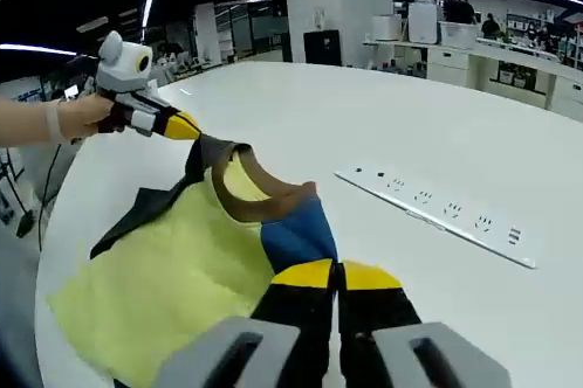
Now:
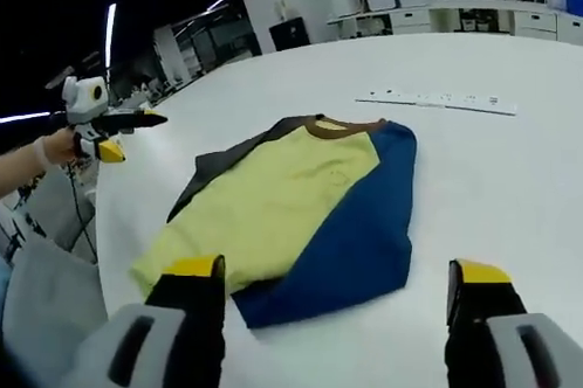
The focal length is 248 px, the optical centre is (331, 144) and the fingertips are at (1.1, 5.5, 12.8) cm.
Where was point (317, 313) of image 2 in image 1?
out of view
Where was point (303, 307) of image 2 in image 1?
out of view
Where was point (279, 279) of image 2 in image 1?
out of view
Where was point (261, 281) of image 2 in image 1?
[127, 387]
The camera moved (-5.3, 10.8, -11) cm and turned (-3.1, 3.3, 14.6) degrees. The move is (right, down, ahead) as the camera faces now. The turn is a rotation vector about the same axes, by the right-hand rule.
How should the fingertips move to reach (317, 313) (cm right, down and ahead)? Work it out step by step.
Same point in image 1: out of view, so can't triangulate
Estimated depth ~ 15.6 cm
Right of the camera ~ -1.0 cm
Down from the camera ~ 12.9 cm
From the fingertips = (right, down, depth) - fingertips = (-1.0, 12.9, 15.6) - (1.1, 5.5, 12.8) = (-2.1, 7.4, 2.8) cm
Between the fingers? no
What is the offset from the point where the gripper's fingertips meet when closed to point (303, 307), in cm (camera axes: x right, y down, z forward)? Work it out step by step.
Same point in image 1: out of view, so can't triangulate
Estimated depth ~ 15.4 cm
Right of the camera ~ -2.1 cm
Down from the camera ~ 12.2 cm
From the fingertips = (right, down, depth) - fingertips = (-2.1, 12.2, 15.4) - (1.1, 5.5, 12.8) = (-3.2, 6.7, 2.6) cm
Between the fingers? no
